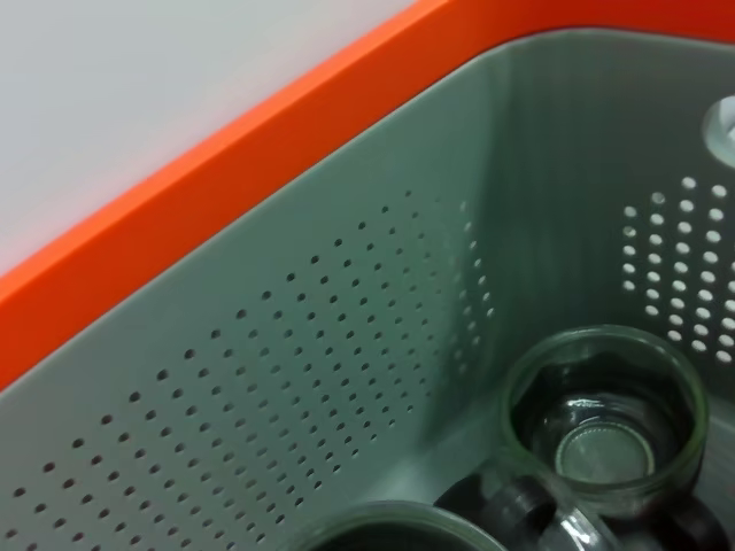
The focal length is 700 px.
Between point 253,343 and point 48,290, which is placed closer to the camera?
point 48,290

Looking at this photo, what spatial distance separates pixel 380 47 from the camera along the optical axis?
0.206 meters

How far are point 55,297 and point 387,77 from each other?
113 mm

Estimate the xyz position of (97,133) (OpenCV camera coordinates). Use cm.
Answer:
(-6.8, -3.8, 18.1)

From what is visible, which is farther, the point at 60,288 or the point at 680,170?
the point at 680,170

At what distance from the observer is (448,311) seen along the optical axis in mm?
283

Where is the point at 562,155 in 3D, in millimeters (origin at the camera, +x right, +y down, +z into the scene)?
(72, -45, 253)

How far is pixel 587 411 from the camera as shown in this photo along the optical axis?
11.83 inches

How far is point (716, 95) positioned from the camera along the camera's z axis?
209 mm

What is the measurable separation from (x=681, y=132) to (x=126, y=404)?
0.634 ft

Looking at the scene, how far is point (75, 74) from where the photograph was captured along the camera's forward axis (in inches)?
6.69

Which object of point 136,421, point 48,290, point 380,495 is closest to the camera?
point 48,290

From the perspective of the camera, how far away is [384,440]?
30.4 centimetres

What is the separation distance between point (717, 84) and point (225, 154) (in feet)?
0.472

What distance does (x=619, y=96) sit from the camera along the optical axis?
22.8 cm

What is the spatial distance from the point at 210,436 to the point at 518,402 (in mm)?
127

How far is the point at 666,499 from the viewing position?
26.0cm

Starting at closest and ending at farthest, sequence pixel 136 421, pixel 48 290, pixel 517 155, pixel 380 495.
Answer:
pixel 48 290 < pixel 136 421 < pixel 517 155 < pixel 380 495

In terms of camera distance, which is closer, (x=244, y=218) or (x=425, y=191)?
(x=244, y=218)

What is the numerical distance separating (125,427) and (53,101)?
10.1 centimetres

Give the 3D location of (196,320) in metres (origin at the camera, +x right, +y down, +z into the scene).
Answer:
(-0.050, 0.012, 0.214)

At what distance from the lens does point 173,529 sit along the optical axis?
10.04 inches

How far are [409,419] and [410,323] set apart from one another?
5.5cm
